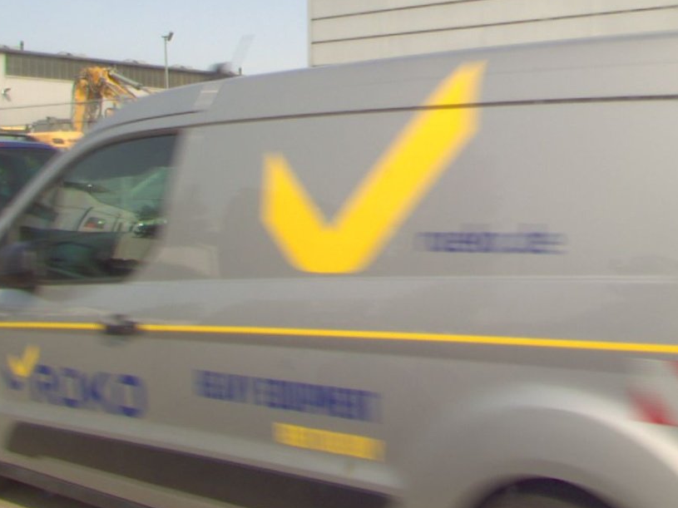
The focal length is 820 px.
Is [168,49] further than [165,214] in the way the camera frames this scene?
Yes

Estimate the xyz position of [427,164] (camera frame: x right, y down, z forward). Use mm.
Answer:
(248, -242, 2275)

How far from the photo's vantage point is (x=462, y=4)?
1722cm

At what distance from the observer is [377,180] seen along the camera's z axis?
93.6 inches

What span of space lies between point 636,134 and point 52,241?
240cm

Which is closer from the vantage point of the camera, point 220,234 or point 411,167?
point 411,167

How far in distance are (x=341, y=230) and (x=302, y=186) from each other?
24 centimetres

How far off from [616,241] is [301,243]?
1001 millimetres

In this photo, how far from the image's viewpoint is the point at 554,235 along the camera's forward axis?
2014 millimetres

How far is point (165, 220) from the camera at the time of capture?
2.90 m

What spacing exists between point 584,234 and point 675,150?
0.97 feet

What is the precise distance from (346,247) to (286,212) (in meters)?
0.26

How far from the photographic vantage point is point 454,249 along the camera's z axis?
2182mm

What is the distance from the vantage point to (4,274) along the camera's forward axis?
129 inches

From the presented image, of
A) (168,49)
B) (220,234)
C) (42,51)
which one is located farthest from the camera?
(42,51)

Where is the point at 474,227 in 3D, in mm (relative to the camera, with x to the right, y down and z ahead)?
(360, -66, 2145)

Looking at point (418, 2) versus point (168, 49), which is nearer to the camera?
point (418, 2)

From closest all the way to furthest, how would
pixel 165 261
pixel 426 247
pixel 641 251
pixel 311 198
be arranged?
pixel 641 251, pixel 426 247, pixel 311 198, pixel 165 261

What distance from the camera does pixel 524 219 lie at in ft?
6.74

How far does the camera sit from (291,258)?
2.52 metres

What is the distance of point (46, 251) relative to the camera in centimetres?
347

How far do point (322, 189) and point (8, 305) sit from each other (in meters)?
1.65

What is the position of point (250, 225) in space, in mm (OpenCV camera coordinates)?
(-271, -89, 2661)
